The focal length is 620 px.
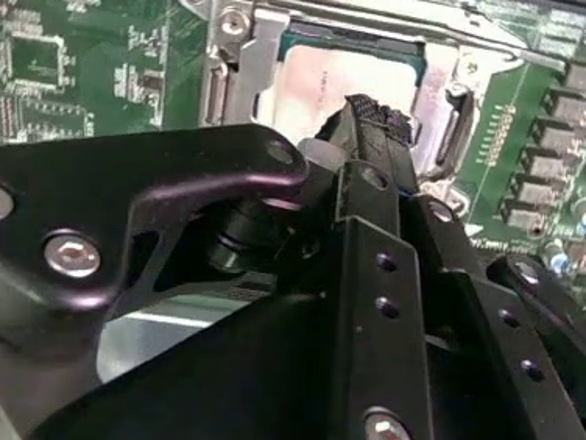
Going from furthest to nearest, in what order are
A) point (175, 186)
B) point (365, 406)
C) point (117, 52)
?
point (117, 52), point (175, 186), point (365, 406)

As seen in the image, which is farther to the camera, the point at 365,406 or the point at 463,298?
the point at 463,298

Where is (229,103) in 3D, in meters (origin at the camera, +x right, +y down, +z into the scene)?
(-0.019, -0.035, 0.184)

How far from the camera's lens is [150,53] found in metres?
0.18

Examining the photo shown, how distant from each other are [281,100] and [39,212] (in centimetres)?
11.6

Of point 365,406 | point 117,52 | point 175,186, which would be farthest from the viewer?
point 117,52

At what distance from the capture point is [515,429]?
2.93 inches

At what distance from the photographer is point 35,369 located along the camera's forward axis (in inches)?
2.73

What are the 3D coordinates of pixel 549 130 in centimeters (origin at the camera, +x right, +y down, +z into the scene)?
(7.9, -2.8, 18.6)

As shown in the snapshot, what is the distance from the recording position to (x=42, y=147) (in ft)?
0.27

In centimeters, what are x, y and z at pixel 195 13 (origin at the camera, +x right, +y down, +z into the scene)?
(-2.8, -5.9, 17.5)

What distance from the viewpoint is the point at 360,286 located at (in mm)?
84

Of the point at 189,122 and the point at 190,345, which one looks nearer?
the point at 190,345

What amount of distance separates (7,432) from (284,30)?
0.434 feet

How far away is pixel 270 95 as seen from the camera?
7.14 inches

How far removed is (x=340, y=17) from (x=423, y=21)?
24mm

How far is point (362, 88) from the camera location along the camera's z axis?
18.5 centimetres

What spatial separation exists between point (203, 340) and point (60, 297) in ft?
0.06

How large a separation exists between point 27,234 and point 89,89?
0.13 meters

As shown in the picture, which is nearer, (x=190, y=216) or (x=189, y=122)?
(x=190, y=216)

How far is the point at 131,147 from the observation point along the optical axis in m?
0.09

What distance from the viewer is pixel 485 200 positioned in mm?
209
